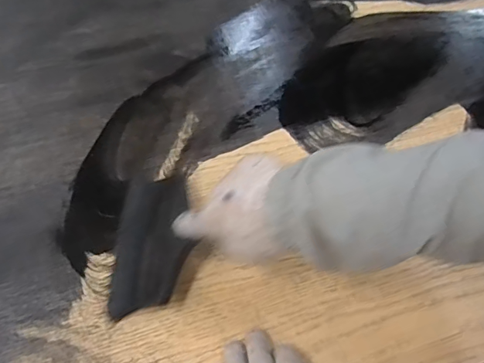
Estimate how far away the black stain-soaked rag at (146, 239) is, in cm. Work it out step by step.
Endpoints: (183, 175), (113, 320)
Real span: about 18.9 cm
Span in pixels = sqrt((183 - 113)^2 + (320 - 175)^2) = 161 px
Focal length: about 450 px
Distance = focal length * real span / span in pixels = 450 * 18.9 / 161 = 52.8 cm
